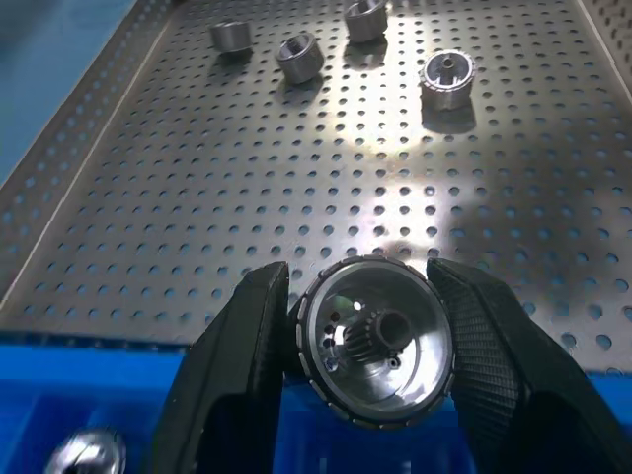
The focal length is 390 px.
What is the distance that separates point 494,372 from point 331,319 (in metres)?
0.034

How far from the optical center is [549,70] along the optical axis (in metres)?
0.281

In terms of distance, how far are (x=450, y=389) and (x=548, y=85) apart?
27.9cm

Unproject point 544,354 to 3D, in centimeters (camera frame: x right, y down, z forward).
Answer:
(3.9, 1.9, 6.4)

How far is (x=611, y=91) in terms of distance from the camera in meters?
0.261

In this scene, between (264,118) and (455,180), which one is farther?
(264,118)

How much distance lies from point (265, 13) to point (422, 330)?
400mm

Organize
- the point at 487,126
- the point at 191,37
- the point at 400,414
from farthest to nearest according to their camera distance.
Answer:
1. the point at 191,37
2. the point at 487,126
3. the point at 400,414

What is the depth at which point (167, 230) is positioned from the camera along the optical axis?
10.10 inches

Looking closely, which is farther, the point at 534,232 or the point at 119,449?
the point at 534,232

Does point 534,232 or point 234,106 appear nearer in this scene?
point 534,232

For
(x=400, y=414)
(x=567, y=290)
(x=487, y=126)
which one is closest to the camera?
(x=400, y=414)

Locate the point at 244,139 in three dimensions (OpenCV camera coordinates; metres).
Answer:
(-0.053, -0.077, 0.290)

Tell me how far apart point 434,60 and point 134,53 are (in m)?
0.271

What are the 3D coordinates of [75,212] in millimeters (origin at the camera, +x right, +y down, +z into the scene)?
(-173, -21, 275)

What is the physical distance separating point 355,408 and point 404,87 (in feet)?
0.907

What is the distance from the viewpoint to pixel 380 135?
27.0cm

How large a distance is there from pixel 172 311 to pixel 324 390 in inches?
6.65

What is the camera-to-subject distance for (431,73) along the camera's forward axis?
275 millimetres

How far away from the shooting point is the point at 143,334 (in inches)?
8.60

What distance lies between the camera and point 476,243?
21.6cm

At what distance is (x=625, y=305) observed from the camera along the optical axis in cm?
18.4

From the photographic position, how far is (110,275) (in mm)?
242
